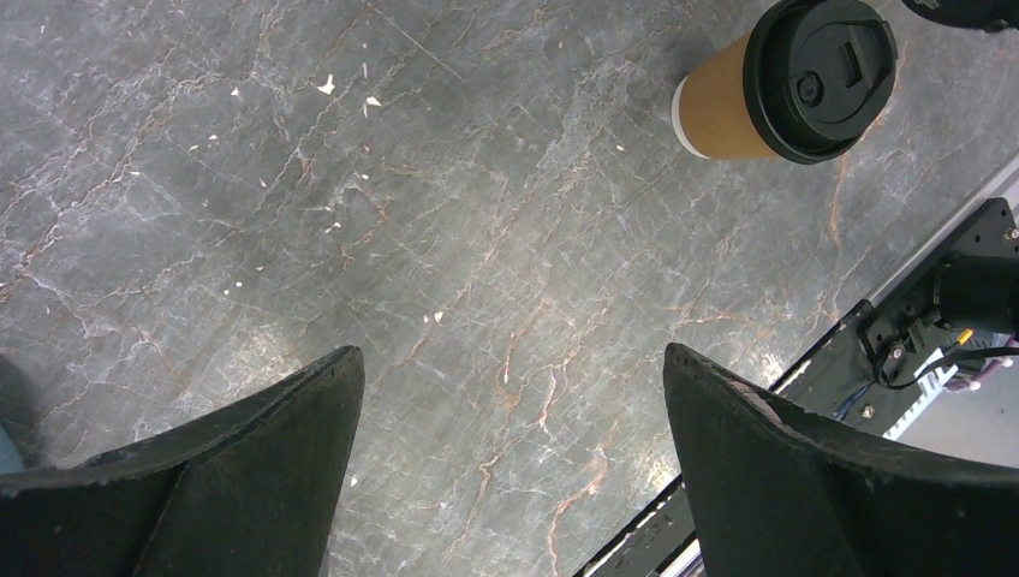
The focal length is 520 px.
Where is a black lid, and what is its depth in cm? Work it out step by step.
Pixel: (818, 65)
Edge pixels: (744, 81), (893, 81)
Apparent span = 893 - 744 = 149 px
Real span ~ 8.1 cm
Depth = focal length * real span / apparent span = 520 * 8.1 / 149 = 28.3 cm
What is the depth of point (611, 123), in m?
0.341
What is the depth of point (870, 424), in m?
0.441
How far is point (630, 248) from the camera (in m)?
0.355
